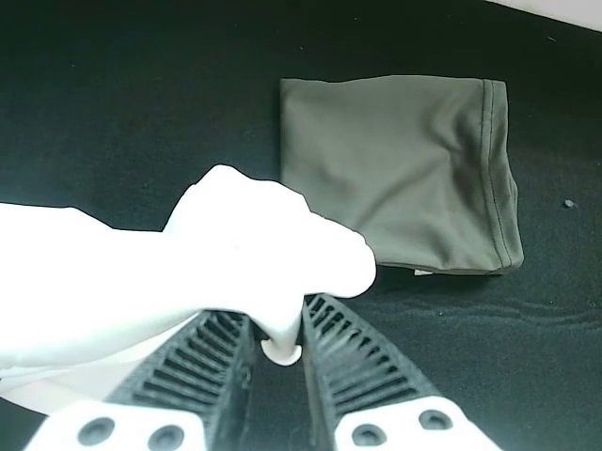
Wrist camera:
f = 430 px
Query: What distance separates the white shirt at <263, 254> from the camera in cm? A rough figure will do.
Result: 12
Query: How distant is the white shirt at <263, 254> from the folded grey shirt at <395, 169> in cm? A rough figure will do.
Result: 21
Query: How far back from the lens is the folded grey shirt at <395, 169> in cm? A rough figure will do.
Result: 31
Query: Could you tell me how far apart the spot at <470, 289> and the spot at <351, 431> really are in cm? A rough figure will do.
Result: 27
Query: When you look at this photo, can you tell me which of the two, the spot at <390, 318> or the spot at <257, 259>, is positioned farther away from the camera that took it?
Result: spot at <390, 318>
